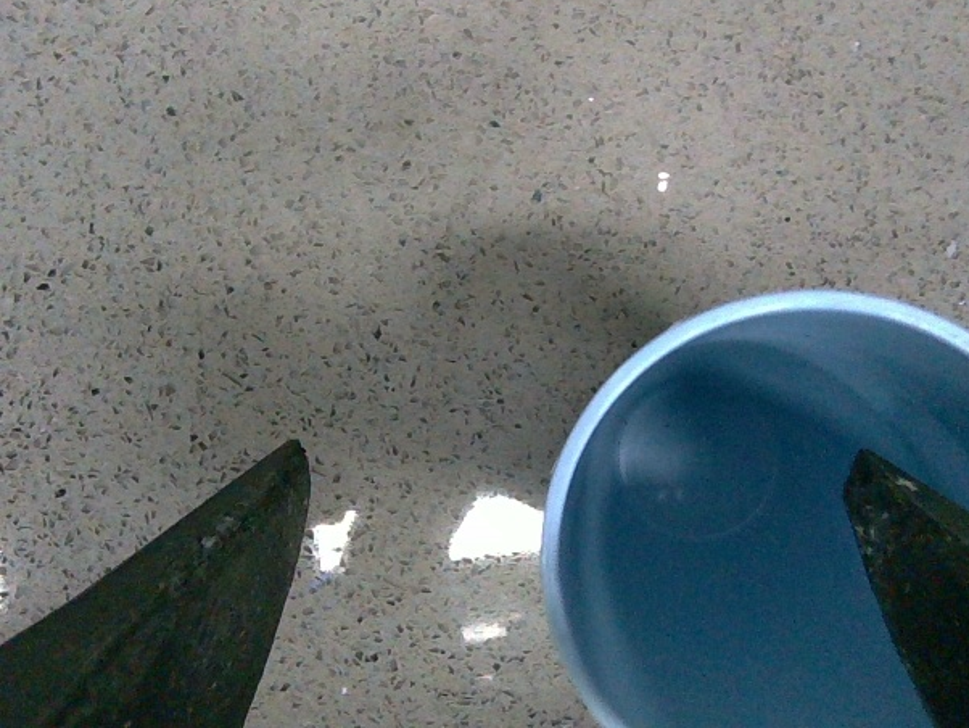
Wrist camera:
**Question:** Side of the blue cup with respect to the end effector: left or right?
(A) left
(B) right
**Answer:** (B)

